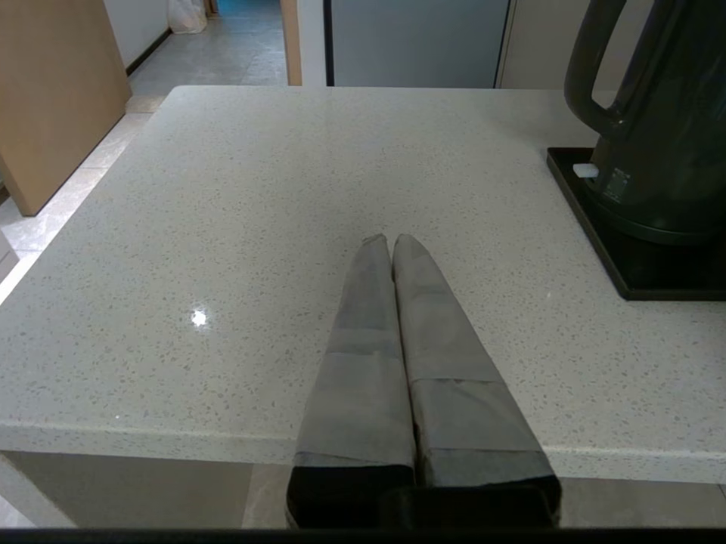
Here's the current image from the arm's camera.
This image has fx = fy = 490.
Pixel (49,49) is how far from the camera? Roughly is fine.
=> about 1.74 meters
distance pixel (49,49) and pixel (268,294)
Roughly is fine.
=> about 1.89 meters
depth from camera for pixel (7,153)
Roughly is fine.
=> about 1.53 meters
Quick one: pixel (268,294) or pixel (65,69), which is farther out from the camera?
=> pixel (65,69)
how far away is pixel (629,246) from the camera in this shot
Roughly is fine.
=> about 0.45 meters
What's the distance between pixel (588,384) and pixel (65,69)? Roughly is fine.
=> about 2.15 meters
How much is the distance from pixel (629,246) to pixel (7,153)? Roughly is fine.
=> about 1.79 meters
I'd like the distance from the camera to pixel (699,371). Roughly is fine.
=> about 0.36 meters
